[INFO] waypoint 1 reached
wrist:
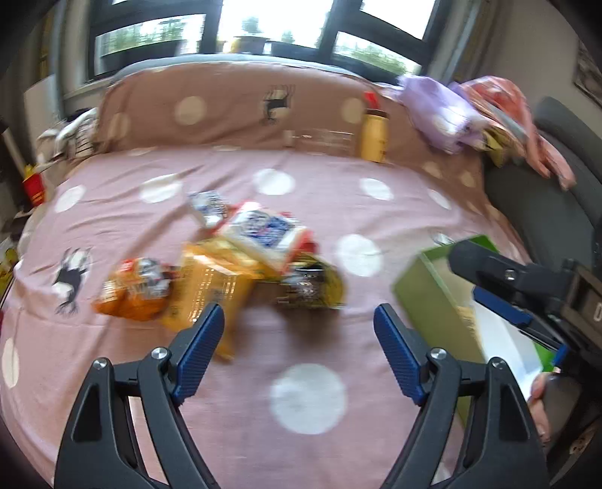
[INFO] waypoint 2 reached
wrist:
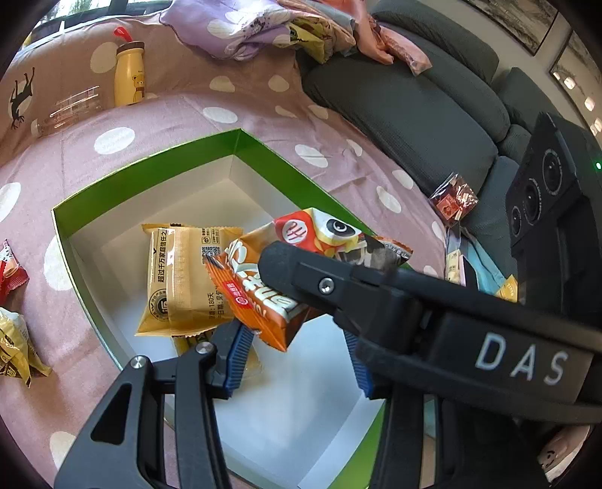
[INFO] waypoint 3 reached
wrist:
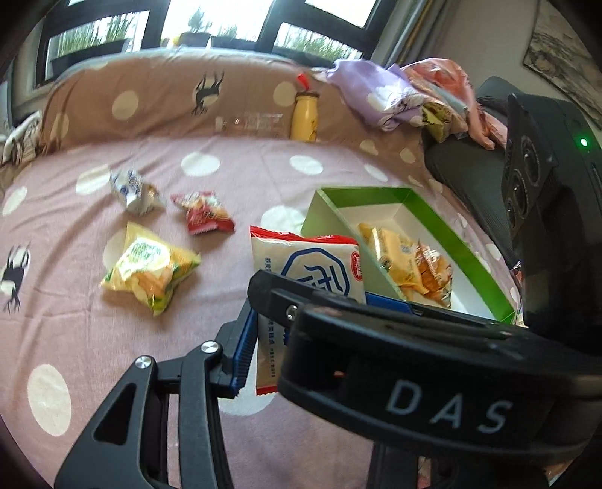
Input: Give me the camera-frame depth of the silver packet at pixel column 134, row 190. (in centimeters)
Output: about 20.8 centimetres
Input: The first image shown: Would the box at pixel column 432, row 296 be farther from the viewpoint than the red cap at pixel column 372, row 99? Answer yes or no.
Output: no
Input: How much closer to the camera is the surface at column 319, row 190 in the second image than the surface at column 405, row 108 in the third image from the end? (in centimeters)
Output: 30.4 centimetres
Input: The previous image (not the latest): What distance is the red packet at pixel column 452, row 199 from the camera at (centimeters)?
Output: about 50.5 centimetres
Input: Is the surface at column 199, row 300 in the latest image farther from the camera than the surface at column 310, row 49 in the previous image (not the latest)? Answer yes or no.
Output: no
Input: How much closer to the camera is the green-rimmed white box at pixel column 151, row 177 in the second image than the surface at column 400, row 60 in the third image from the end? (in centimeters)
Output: 80.5 centimetres
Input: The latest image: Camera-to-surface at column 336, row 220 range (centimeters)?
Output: about 23.5 centimetres
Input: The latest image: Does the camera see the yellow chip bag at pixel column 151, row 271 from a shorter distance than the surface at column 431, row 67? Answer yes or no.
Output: yes
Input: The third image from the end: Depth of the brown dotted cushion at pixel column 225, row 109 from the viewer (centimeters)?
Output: about 43.9 centimetres
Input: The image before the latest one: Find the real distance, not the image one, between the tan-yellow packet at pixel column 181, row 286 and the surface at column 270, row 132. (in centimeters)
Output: about 35.5 centimetres
